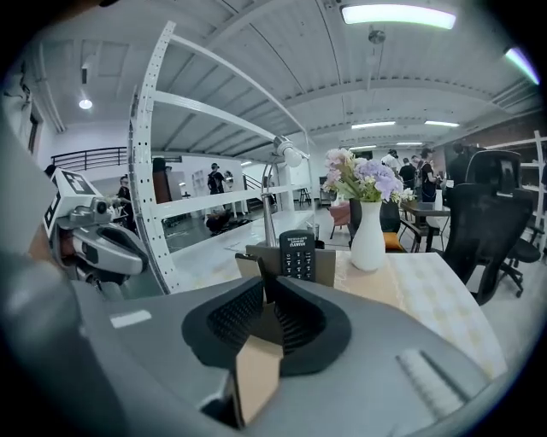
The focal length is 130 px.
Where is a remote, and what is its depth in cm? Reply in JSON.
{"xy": [297, 255], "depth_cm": 17.3}
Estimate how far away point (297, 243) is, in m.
0.173
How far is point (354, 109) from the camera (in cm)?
240.9
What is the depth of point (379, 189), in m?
0.236
